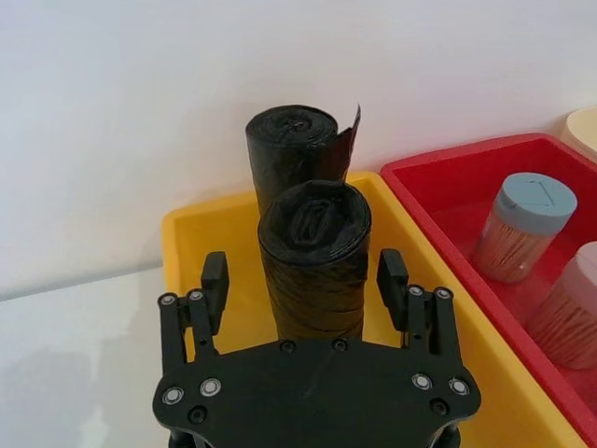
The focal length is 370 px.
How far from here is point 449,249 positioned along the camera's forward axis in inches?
10.02

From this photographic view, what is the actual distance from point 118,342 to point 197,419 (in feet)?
0.762

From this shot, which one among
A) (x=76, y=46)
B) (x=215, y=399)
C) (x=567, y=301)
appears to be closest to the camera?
(x=215, y=399)

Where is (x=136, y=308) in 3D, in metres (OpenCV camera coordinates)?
(-0.140, 0.072, 0.317)

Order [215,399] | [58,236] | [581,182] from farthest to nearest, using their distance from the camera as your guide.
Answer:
[581,182] > [58,236] > [215,399]

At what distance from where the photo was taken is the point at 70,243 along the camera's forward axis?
300 millimetres

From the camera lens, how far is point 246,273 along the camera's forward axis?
13.28 inches

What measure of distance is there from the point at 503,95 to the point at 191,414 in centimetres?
37.9

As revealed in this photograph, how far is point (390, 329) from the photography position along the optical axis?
0.296 m

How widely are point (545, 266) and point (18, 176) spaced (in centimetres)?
44.0

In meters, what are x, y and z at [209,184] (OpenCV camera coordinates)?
(-0.073, -0.034, 0.304)

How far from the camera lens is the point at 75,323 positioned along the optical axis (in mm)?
303

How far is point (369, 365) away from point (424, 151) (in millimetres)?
296

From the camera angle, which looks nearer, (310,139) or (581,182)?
(310,139)

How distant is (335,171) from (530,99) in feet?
0.929

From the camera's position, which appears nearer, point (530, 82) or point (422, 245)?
point (422, 245)

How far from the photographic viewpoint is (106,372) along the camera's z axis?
275 mm

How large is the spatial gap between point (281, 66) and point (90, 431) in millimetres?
284

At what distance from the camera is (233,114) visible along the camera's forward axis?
271mm

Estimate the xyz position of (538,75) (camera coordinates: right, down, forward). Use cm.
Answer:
(22.9, -14.3, 34.6)

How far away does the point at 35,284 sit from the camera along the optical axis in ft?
1.037

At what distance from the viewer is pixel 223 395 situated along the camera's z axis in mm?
102

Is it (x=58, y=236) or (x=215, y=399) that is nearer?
(x=215, y=399)
